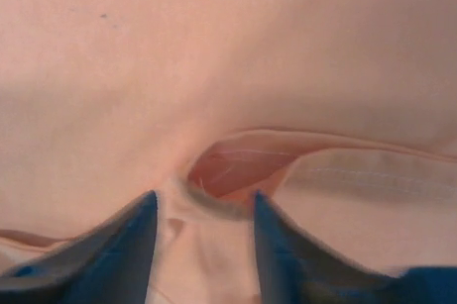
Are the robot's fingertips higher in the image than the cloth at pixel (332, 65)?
no
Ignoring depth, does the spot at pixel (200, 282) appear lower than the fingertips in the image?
yes
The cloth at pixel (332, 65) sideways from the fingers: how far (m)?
right 0.053
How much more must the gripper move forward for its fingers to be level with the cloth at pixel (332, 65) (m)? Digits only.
0.052
